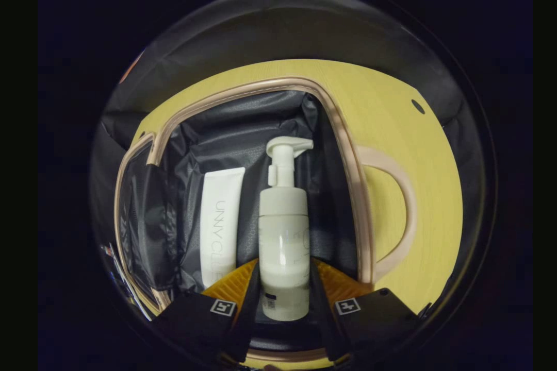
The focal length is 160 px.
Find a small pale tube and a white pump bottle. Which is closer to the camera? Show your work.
Small pale tube: at (222, 186), depth ≈ 19.6 cm
White pump bottle: at (283, 202), depth ≈ 13.7 cm
Comparison: 13.7 < 19.6
Closer to the camera: white pump bottle
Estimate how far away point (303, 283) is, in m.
0.12
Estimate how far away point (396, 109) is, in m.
0.24
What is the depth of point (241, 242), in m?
0.18
